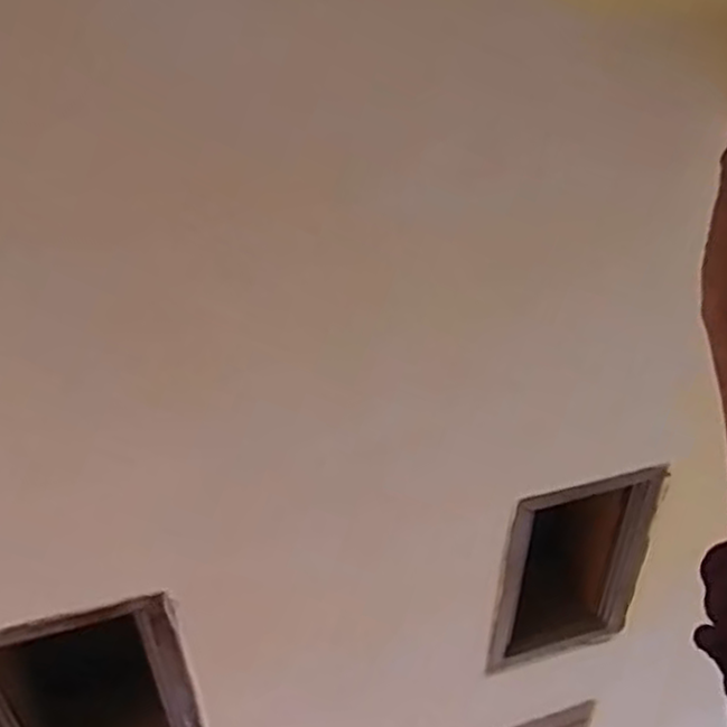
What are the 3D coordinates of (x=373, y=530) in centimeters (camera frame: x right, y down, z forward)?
(1.0, 13.2, 61.8)

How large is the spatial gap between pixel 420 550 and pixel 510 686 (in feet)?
0.889

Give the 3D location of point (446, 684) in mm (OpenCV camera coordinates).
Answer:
(86, 330, 787)

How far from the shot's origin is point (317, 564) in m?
0.630

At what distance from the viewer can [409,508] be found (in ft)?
2.024

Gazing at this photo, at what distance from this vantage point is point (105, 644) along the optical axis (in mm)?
774

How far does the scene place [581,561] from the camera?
30.61 inches

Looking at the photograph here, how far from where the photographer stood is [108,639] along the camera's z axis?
0.772 metres

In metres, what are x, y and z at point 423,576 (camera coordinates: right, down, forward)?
(0.054, 0.185, 0.673)

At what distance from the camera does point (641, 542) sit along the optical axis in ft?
2.470

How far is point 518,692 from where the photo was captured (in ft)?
2.720

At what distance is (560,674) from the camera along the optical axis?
83.4 centimetres

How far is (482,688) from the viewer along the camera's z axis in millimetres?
801
